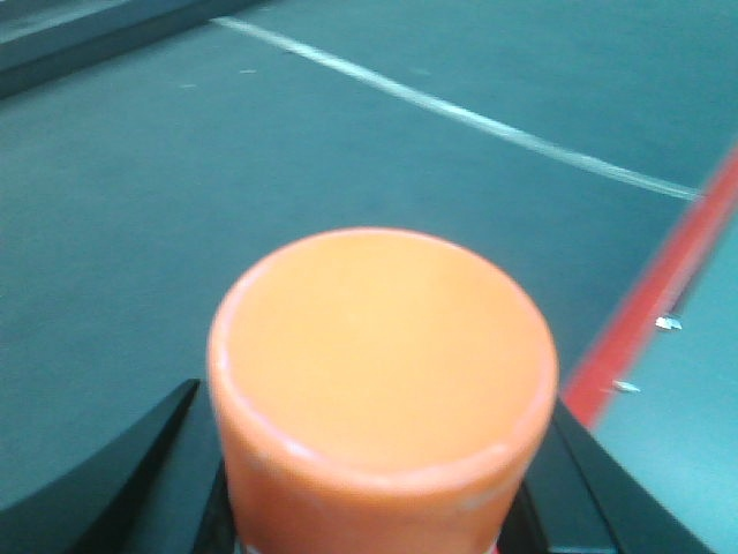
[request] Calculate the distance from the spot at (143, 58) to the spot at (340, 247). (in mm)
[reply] around 1030 millimeters
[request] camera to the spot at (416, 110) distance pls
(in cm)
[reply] around 85.6 centimeters
